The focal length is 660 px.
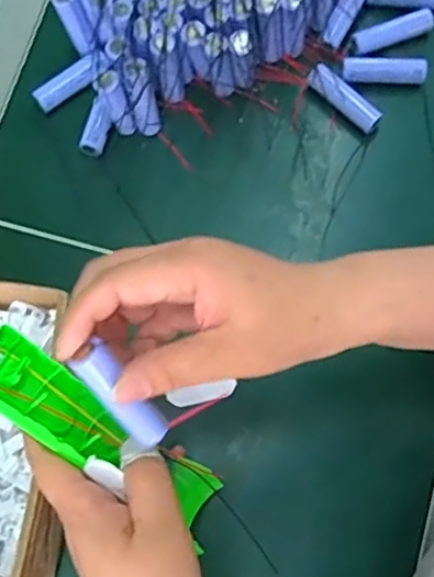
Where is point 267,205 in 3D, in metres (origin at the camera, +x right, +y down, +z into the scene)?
(0.039, -0.064, 0.524)

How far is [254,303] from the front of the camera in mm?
308

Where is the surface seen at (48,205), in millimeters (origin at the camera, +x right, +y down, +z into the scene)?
(-133, -65, 530)

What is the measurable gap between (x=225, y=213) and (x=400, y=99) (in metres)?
0.172

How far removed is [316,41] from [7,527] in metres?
0.446

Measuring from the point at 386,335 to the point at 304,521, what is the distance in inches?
7.40

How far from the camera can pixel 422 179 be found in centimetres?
52.8

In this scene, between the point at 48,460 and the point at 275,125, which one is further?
the point at 275,125

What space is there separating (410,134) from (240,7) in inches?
6.50

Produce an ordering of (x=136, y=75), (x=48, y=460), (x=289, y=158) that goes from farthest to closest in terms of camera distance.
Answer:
(x=289, y=158) → (x=136, y=75) → (x=48, y=460)

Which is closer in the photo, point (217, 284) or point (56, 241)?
point (217, 284)

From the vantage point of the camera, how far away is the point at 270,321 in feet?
1.018

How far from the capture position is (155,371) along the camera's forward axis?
30.7 centimetres

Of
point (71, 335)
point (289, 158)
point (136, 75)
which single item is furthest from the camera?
point (289, 158)

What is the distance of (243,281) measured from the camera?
0.309 metres

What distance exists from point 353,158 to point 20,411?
0.332 m

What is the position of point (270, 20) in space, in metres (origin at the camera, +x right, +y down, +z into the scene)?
(0.039, -0.194, 0.499)

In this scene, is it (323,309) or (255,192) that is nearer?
(323,309)

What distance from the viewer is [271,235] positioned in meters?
0.518

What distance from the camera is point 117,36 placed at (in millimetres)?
498

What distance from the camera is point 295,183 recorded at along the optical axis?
1.729ft

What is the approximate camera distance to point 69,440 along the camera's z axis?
0.342 metres

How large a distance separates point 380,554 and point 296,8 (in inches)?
15.62
